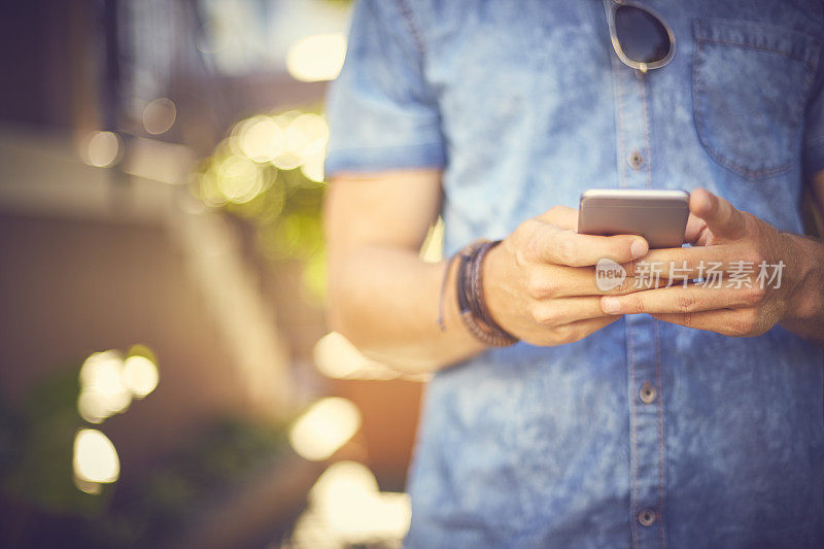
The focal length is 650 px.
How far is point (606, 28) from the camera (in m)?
0.488
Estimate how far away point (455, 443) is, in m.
0.534
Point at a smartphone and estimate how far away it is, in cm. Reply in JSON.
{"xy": [636, 214], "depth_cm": 36.1}
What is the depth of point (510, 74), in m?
0.491
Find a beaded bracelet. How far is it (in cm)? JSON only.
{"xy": [476, 297], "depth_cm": 45.3}
